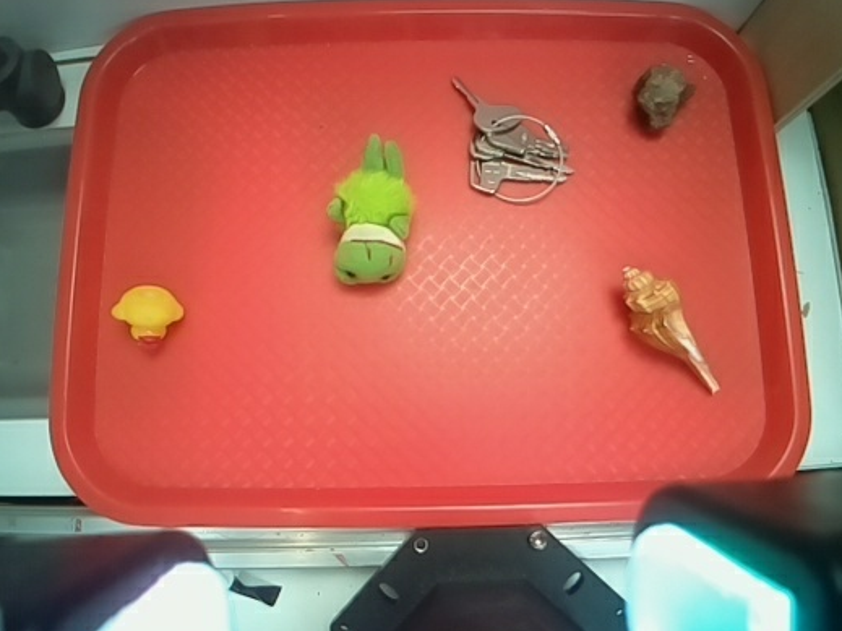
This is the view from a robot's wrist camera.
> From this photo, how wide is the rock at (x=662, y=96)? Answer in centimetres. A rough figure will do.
3 cm
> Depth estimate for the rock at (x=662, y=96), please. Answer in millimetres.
296 mm
